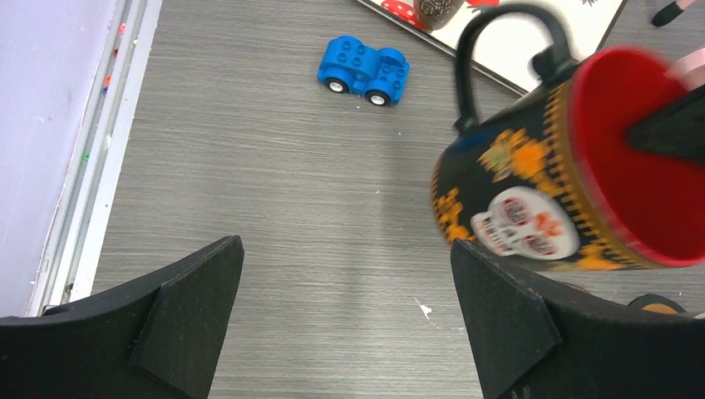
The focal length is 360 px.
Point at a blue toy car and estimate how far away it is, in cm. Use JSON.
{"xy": [363, 71], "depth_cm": 37.7}
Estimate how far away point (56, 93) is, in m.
0.390
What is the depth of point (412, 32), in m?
0.438
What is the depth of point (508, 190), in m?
0.178
